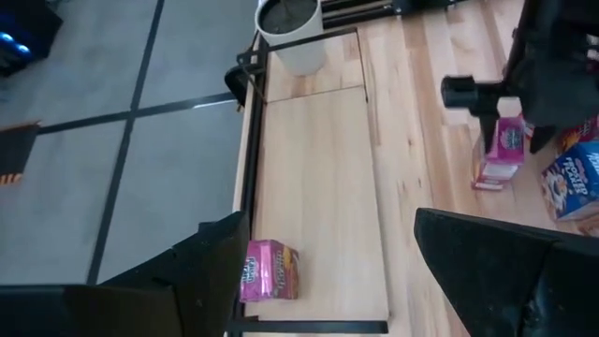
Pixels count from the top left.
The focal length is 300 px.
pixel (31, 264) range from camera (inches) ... 63.1
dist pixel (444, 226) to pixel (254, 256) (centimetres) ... 32.7
